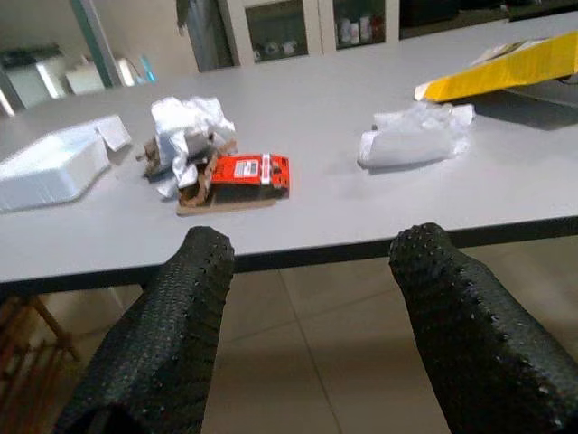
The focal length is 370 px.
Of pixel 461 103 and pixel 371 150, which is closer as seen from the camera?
pixel 371 150

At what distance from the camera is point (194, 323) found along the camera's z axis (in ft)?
0.222

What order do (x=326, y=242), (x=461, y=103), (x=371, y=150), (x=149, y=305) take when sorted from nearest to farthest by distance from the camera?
(x=149, y=305) → (x=326, y=242) → (x=371, y=150) → (x=461, y=103)

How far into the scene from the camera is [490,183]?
26.9 cm

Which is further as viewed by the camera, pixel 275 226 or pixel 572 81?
pixel 572 81

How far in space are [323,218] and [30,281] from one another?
0.691 feet

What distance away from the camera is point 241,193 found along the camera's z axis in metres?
0.301

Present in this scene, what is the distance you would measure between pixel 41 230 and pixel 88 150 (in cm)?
9.7

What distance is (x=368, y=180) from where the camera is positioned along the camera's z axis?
297 millimetres

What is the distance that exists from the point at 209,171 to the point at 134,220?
2.90 inches

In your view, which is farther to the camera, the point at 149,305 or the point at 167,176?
the point at 167,176

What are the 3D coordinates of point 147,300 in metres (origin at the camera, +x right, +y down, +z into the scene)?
(-0.025, 0.016, 0.066)

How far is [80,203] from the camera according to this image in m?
0.334

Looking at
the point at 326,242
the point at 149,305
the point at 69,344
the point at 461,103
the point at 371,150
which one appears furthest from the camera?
the point at 69,344

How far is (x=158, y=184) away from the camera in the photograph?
342mm

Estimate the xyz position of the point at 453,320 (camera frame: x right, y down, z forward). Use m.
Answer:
(0.033, 0.021, 0.072)

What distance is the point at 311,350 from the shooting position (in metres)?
0.923

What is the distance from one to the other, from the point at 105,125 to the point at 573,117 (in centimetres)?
49.9

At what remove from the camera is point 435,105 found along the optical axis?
415 millimetres

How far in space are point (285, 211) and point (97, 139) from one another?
23.6cm

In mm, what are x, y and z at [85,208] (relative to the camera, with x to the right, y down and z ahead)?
(-181, -5, 325)

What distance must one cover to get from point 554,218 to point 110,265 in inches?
11.49

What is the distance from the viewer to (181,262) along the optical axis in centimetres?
7.8
